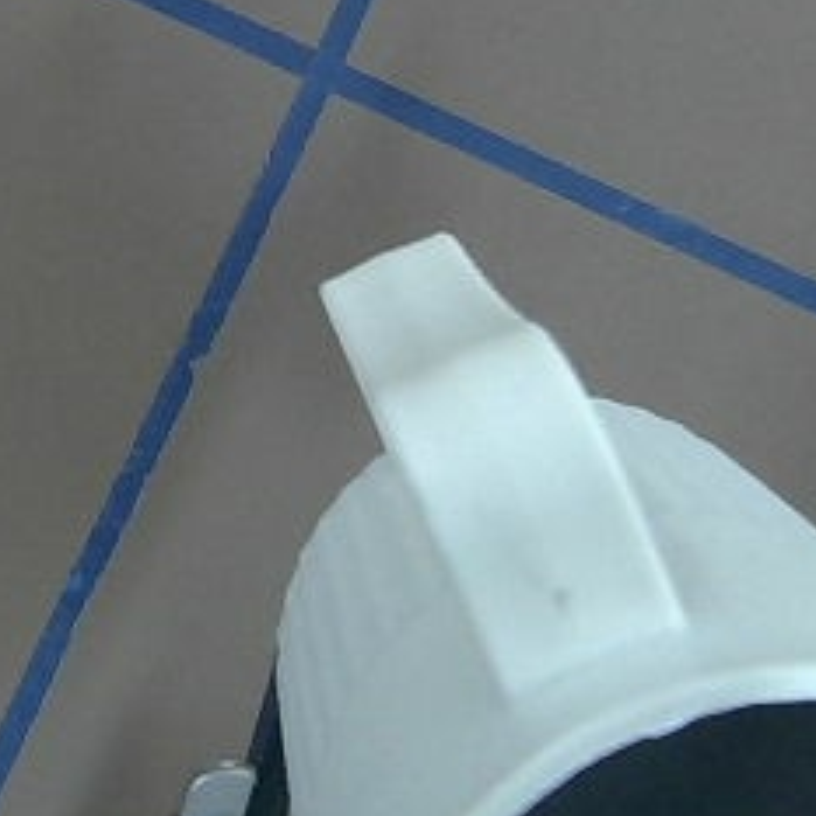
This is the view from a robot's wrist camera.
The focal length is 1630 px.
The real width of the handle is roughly 0.020 m.
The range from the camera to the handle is 0.168 m.
